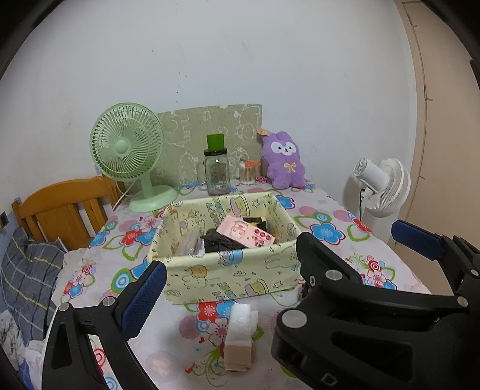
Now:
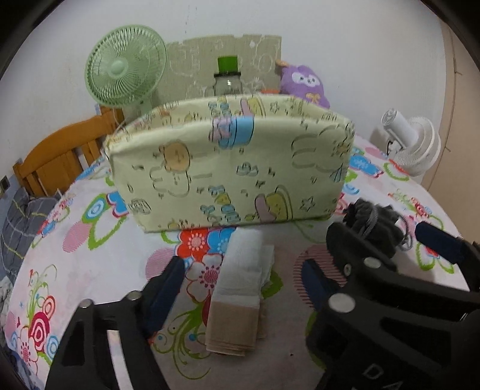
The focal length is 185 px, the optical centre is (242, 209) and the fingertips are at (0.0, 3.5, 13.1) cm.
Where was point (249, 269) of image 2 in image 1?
[244, 326]
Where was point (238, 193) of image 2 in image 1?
[234, 284]
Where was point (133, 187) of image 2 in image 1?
[170, 284]
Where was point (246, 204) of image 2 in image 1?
[239, 289]
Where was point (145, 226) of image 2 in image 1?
[174, 302]
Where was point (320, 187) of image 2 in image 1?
[285, 275]
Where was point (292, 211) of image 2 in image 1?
[268, 289]
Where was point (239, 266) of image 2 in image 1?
[239, 325]
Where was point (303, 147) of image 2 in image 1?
[272, 259]
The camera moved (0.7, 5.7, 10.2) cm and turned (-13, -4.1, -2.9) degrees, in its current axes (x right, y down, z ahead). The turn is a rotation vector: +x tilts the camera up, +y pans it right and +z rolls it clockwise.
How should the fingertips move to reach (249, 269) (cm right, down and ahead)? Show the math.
Same point in image 1: (244, 326)
Lens distortion: too large to triangulate
Depth by eye ≈ 12.6 cm
Right of the camera = (x - centre x) * depth / focal length = (249 - 242) * 12.6 / 185 = 0.5 cm
Down from the camera = (y - centre y) * depth / focal length = (269 - 209) * 12.6 / 185 = 4.1 cm
Offset = (right, down, depth) - fingertips = (0.5, 4.1, 12.6) - (0.0, 3.5, 13.1) = (0.5, 0.6, -0.5) cm
Between the fingers? yes
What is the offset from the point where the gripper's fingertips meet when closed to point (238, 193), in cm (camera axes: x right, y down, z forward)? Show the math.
Same point in image 1: (234, 284)
Lens distortion: too large to triangulate
Depth by eye ≈ 14.2 cm
Right of the camera = (x - centre x) * depth / focal length = (238 - 242) * 14.2 / 185 = -0.3 cm
Down from the camera = (y - centre y) * depth / focal length = (193 - 209) * 14.2 / 185 = -1.2 cm
Offset = (right, down, depth) - fingertips = (-0.3, -1.2, 14.2) - (0.0, 3.5, 13.1) = (-0.3, -4.7, 1.1) cm
Between the fingers? no
